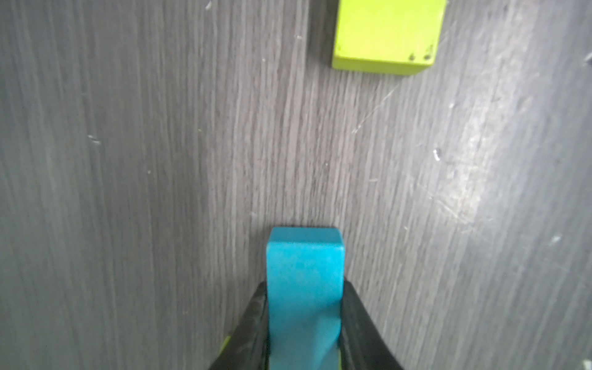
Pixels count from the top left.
Figure out whether the lime green block @ (387, 34) lies left or right of the hand. Answer in a sentence.
I'm going with right.
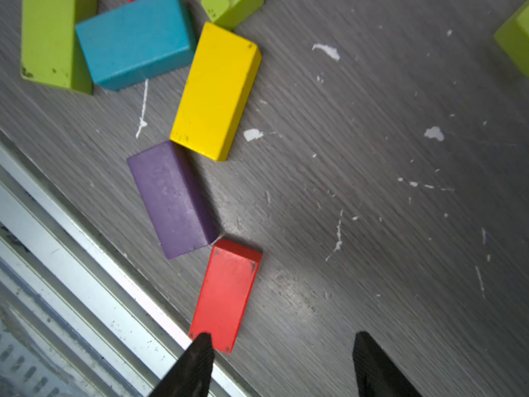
Figure out whether the lime green rectangular block @ (229, 7) lies left or right of the hand. Answer in a sentence.
I'm going with left.
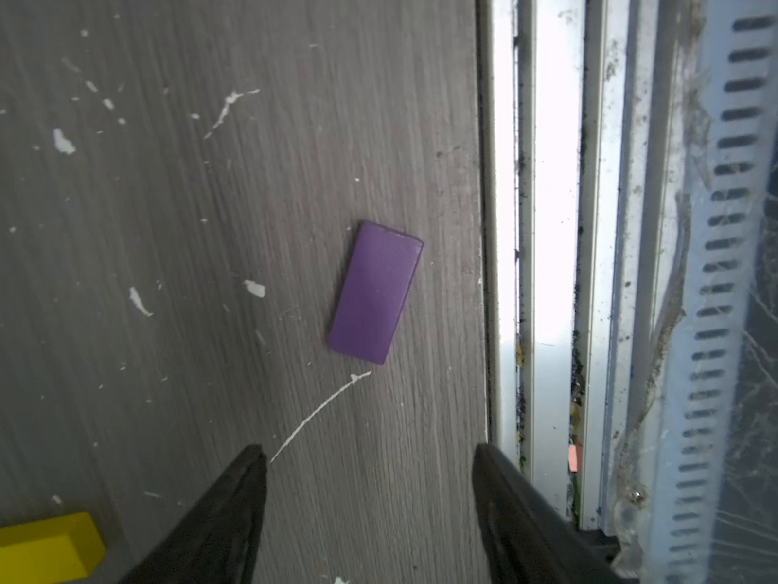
Figure out whether the yellow block @ (52, 550) lies left or right of the hand. Answer in a sentence.
I'm going with left.
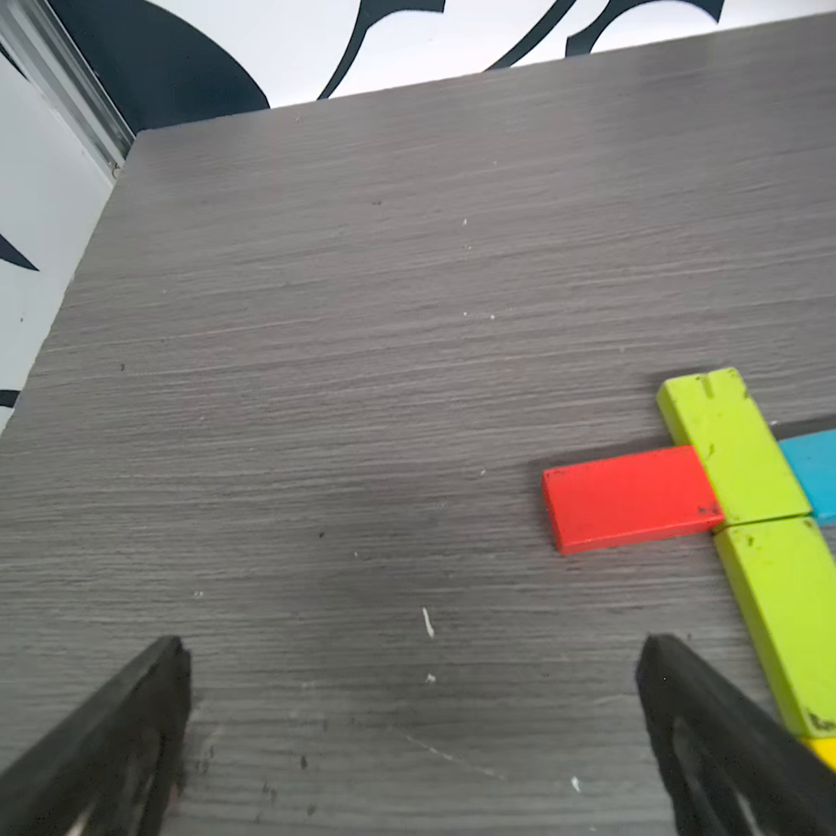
Figure out whether the red block @ (637, 497) lies left or right of the hand. Answer in a sentence.
I'm going with right.
